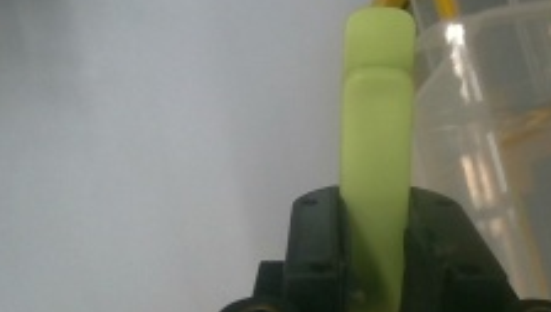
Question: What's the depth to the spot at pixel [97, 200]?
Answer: approx. 383 mm

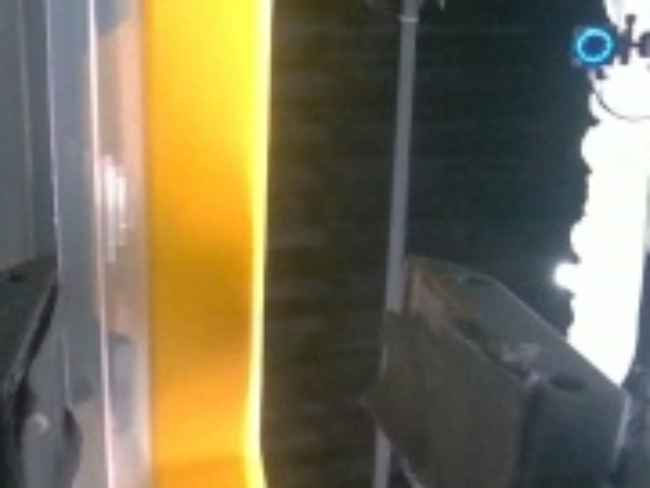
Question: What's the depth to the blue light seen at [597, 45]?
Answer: approx. 1564 mm

